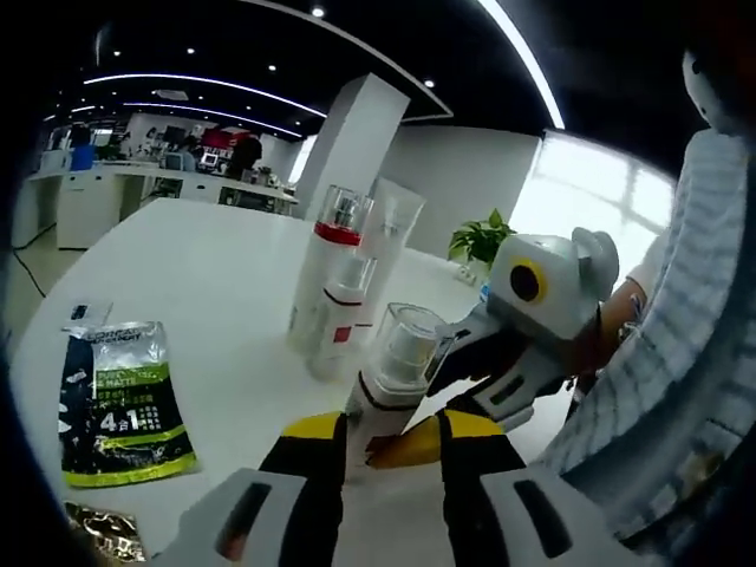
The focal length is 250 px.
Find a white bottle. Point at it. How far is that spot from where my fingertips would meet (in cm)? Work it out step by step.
Where the fingertips would meet: at (384, 395), depth ~ 12.4 cm
White bottle: at (343, 298), depth ~ 19.4 cm
Ahead = object depth - fingertip depth = 19.4 - 12.4 = 7.0 cm
Right of the fingertips ~ -3.3 cm
Down from the fingertips ~ -5.1 cm
Total distance = sqrt(ahead**2 + right**2 + down**2) = sqrt(7.0**2 + (-3.3)**2 + (-5.1)**2) = 9.3 cm
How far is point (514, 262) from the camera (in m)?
0.137
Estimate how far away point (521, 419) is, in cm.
11.7
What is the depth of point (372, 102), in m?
2.190
